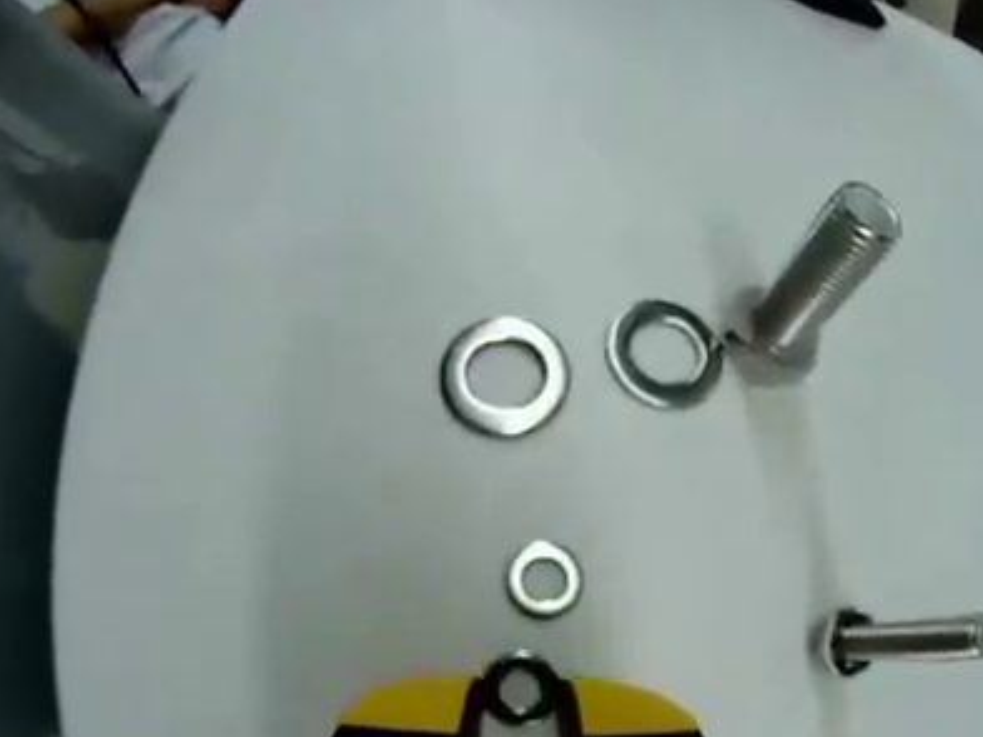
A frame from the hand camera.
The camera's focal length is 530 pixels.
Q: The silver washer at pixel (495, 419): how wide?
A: 0.04 meters, roughly.
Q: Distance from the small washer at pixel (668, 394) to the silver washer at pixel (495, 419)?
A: The distance is about 0.05 meters.
